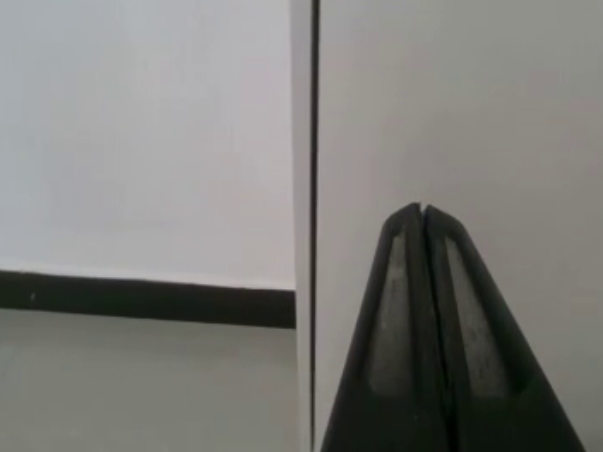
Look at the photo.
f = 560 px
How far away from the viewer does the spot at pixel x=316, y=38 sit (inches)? ~9.0 inches
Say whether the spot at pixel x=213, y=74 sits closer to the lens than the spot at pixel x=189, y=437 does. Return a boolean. True
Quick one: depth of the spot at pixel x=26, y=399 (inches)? ~27.0 inches
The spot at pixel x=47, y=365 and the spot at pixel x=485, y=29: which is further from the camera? The spot at pixel x=47, y=365
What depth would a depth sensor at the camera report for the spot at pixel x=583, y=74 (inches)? ~8.9 inches
